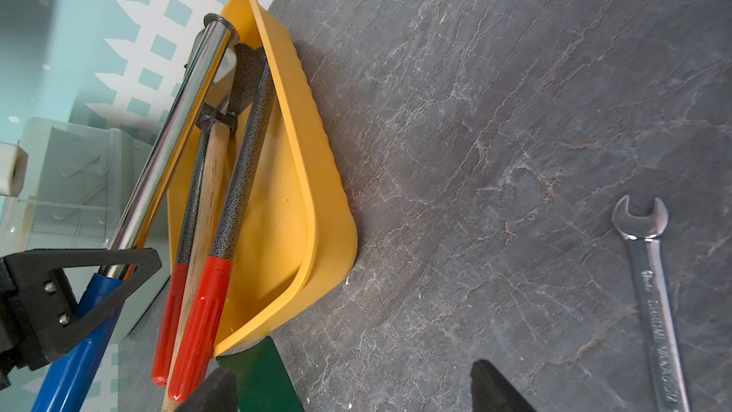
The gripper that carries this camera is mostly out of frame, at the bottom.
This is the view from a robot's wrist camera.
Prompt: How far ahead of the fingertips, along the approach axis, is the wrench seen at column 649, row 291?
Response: 5.5 centimetres

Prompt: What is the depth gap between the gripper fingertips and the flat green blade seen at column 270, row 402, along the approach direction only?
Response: 11.5 centimetres

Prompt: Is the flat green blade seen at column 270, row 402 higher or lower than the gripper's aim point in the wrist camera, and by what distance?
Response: down 17.6 centimetres

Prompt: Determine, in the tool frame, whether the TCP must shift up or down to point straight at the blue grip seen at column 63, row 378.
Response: down

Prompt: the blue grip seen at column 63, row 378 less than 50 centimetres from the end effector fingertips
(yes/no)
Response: yes

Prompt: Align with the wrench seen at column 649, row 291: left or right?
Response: right

